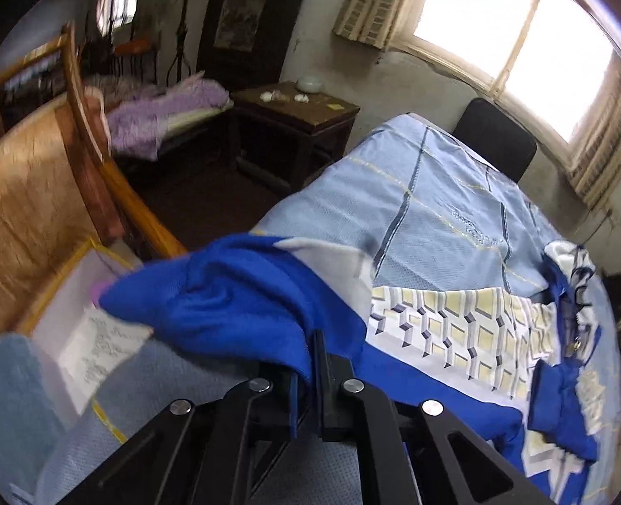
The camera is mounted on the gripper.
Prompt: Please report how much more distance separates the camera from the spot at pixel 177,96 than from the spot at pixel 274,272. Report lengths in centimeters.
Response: Approx. 78.6cm.

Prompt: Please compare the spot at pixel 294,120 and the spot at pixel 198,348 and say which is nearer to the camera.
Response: The spot at pixel 198,348.

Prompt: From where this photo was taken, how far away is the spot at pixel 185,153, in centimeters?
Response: Approx. 113.1cm.

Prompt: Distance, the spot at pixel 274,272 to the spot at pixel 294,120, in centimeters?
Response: Approx. 97.7cm.

